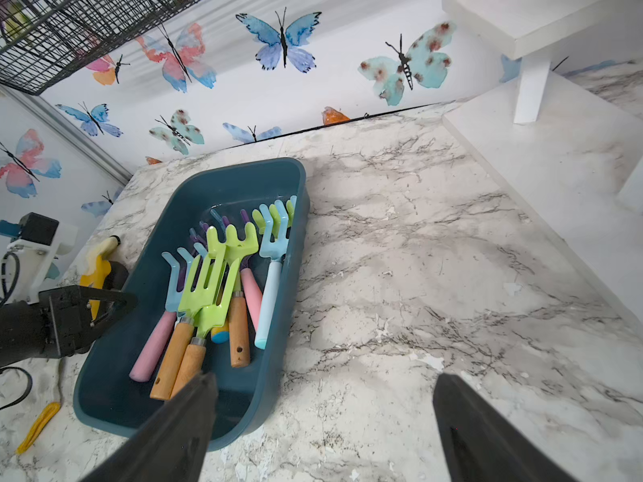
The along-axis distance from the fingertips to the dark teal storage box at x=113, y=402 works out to 140mm.
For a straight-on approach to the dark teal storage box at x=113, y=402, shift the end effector 244mm to the left and 216mm down.
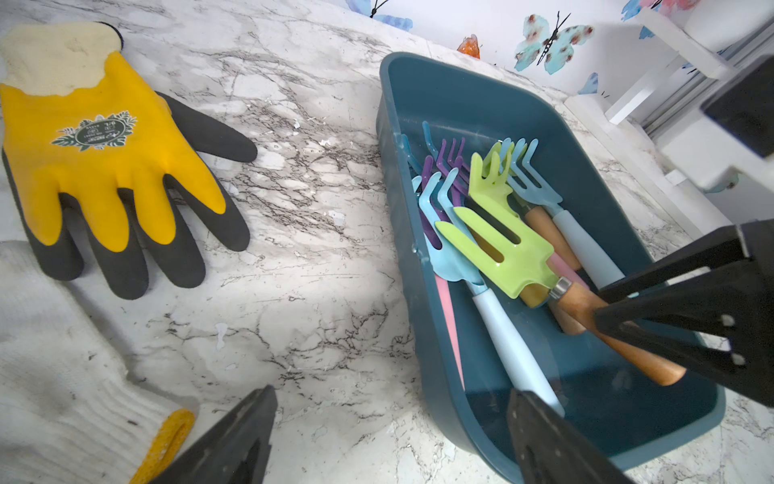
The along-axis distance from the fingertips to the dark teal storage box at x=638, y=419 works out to 60mm.
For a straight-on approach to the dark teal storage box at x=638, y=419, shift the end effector 180mm to the right and 106mm down.
